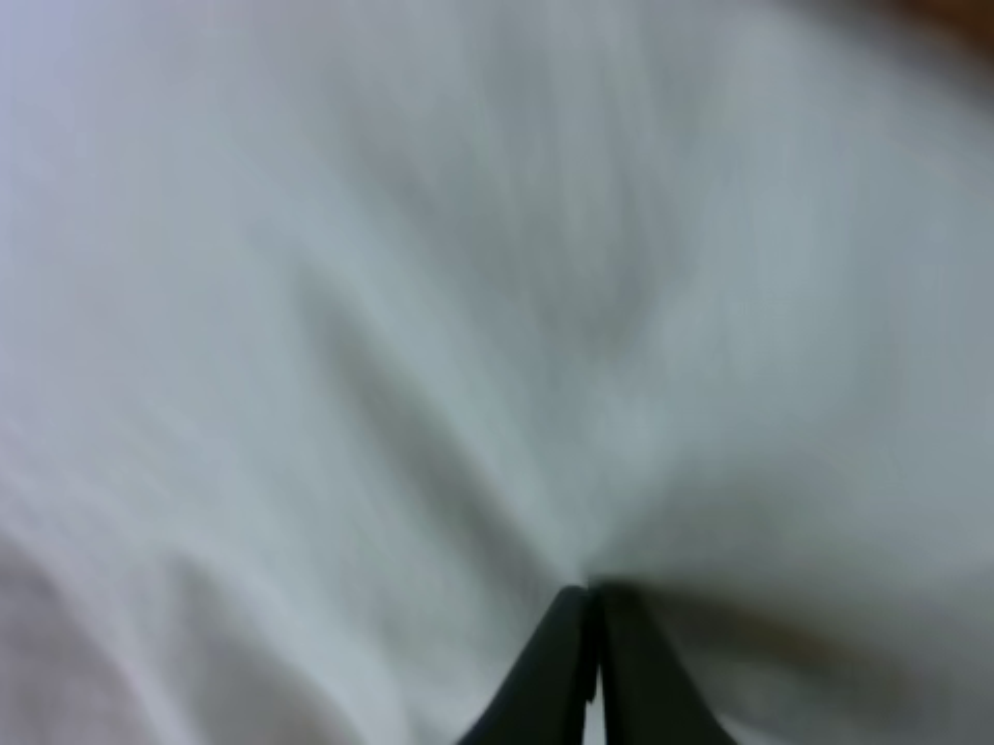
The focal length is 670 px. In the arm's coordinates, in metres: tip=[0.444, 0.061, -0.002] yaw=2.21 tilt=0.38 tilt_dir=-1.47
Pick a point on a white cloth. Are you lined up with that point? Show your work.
White cloth: at (477, 301)
Where the gripper would land: (620, 577)
Error right in the picture ~ -0.024 m
Error up in the picture ~ 0.041 m
Picture right, in the arm's axes = (cos(yaw), sin(yaw)) = (cos(2.21), sin(2.21)) = (-0.597, 0.803)
Picture up, in the arm's axes = (-sin(yaw), cos(yaw)) = (-0.803, -0.597)
Move = error right * picture right + error up * picture up = -0.024 * (-0.597, 0.803) + 0.041 * (-0.803, -0.597) = (-0.019, -0.044) m
Target = tip + move = (0.444, 0.061) + (-0.019, -0.044) = (0.425, 0.017) m
Length of the move = sqrt((-0.019)**2 + (-0.044)**2) = 0.048 m
Lined up (within 0.02 m)? 0.048 >= 0.02, so no
